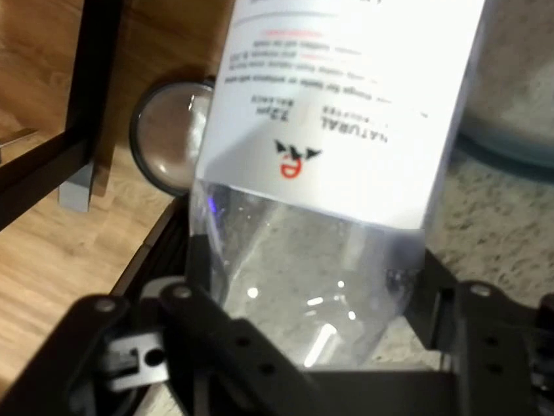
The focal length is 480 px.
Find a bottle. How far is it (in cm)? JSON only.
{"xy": [350, 54], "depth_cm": 12.6}
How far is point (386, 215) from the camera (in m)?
0.13
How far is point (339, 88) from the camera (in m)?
0.13
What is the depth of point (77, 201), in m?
1.26
